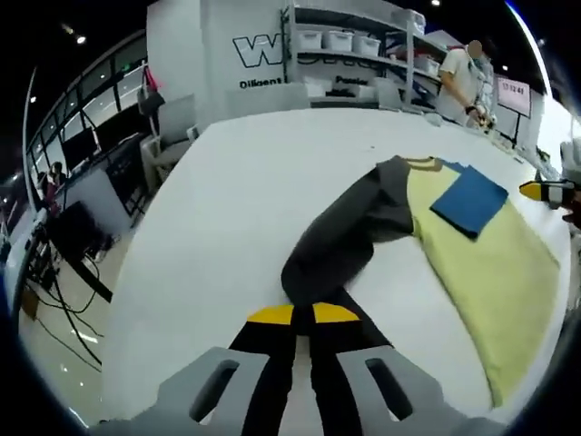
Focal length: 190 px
- For the log: distance between point (207, 212) and point (166, 335) in meters? Roughly is fine. Digits only.
= 0.18
- Find the depth of point (320, 90). (in meters) Roughly is fine. Digits only.
= 1.71
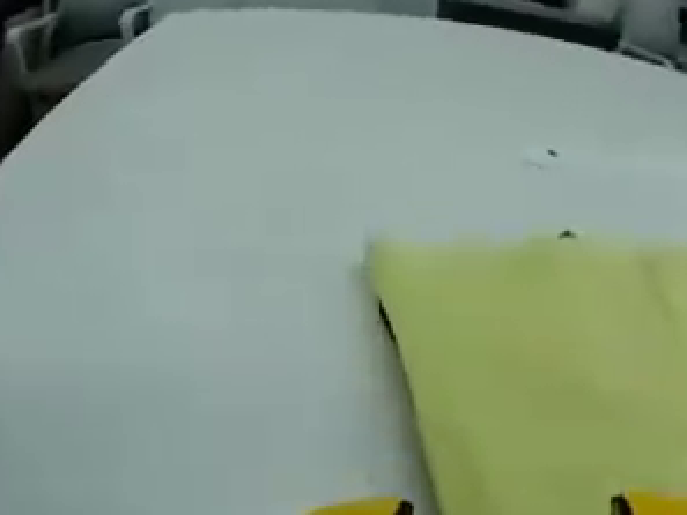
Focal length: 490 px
- For the log: distance between point (558, 105) and point (107, 493) in meters? Roughly is fine. Digits only.
= 0.56
- Find the depth of point (107, 493). (in meters) Roughly is fine. Digits only.
= 0.16
